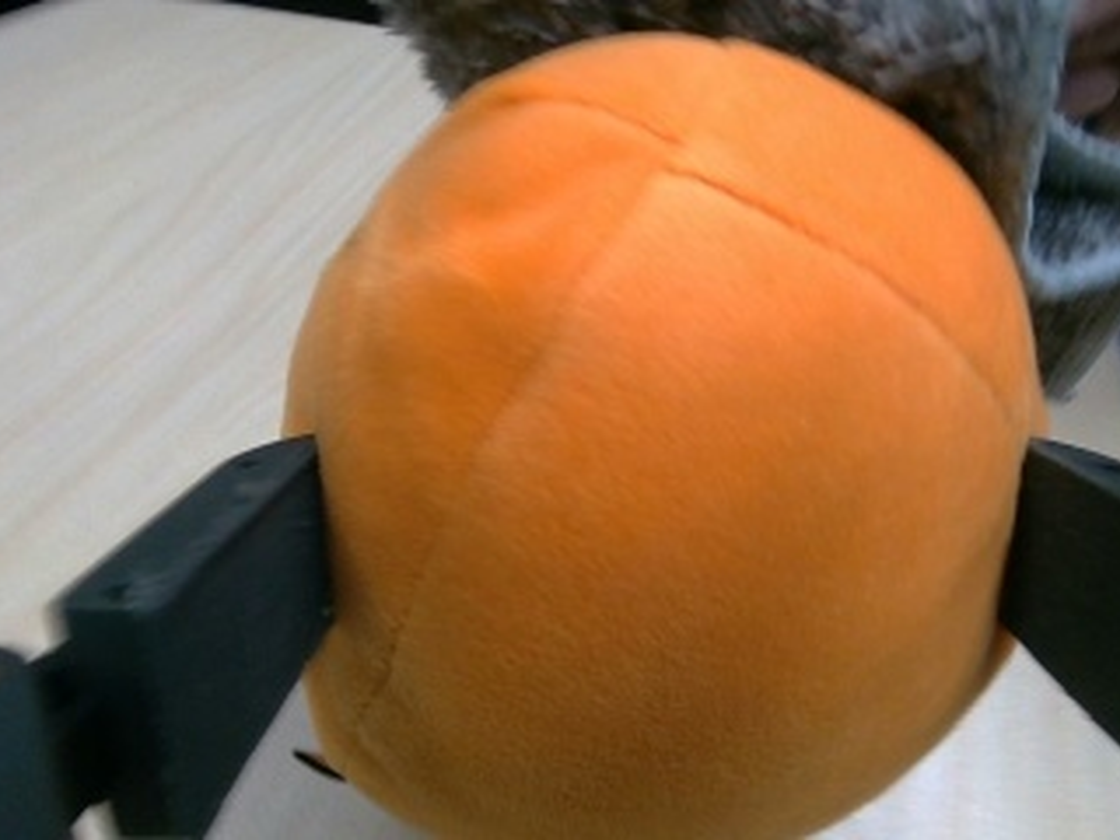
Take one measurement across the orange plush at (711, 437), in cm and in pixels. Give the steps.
Physical span ≈ 7.6 cm
Edge pixels: (320, 437), (1027, 437)
Apparent span = 1027 - 320 = 707 px
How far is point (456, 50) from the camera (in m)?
0.116
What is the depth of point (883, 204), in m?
0.076
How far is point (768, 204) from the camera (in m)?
0.067
